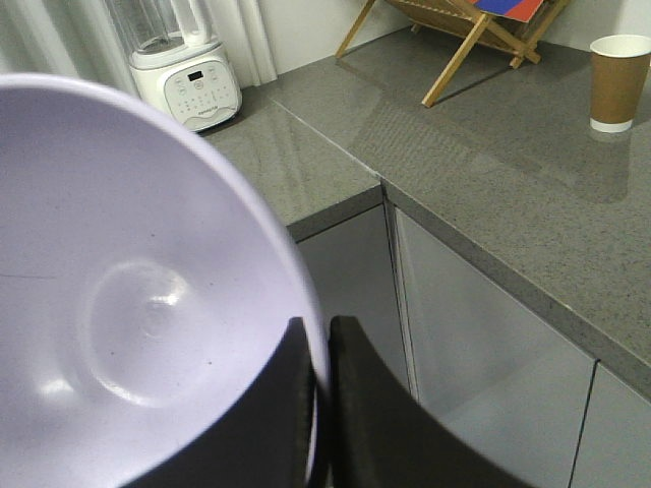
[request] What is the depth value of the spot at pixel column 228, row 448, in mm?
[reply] 65 mm, roughly.
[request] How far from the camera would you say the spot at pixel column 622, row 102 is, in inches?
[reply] 30.3 in or so.
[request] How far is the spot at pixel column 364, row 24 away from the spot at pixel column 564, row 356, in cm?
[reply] The distance is about 106.6 cm.
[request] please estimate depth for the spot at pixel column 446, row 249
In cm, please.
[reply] I'd say 75.1 cm.
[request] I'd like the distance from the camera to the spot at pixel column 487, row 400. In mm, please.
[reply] Close to 851 mm.
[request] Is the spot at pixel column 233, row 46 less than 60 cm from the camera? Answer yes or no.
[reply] No
